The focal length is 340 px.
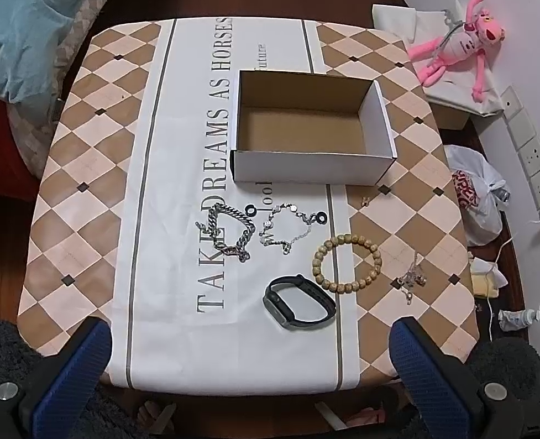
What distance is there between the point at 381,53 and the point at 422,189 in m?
0.266

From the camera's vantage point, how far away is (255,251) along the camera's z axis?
378 millimetres

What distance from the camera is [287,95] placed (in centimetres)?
43.0

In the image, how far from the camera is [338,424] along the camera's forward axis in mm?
554

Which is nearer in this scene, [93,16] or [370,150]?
[370,150]

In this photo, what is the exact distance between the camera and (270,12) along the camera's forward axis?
1.208 meters

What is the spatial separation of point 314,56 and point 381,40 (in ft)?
0.497

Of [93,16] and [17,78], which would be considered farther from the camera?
[93,16]

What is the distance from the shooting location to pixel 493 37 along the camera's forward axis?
0.700m

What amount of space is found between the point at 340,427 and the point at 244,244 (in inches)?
16.74

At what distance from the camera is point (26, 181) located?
1.828ft

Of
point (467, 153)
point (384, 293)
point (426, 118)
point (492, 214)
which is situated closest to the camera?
point (384, 293)

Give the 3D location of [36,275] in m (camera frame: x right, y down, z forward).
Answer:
(-0.282, 0.068, 0.338)

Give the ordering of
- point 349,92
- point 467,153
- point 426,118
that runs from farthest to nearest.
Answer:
point 467,153 → point 426,118 → point 349,92

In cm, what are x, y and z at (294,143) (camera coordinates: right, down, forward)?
(3.2, -9.8, 43.1)

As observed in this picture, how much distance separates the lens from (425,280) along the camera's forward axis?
379 millimetres

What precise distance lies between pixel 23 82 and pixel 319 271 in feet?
1.650

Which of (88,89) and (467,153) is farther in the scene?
(467,153)

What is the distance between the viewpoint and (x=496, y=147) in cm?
86.2

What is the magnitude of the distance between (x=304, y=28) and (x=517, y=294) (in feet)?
2.944

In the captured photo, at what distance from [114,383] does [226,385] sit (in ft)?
0.415

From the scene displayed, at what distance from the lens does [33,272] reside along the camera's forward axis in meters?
0.338

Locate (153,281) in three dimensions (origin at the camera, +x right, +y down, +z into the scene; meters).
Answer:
(-0.127, 0.069, 0.354)
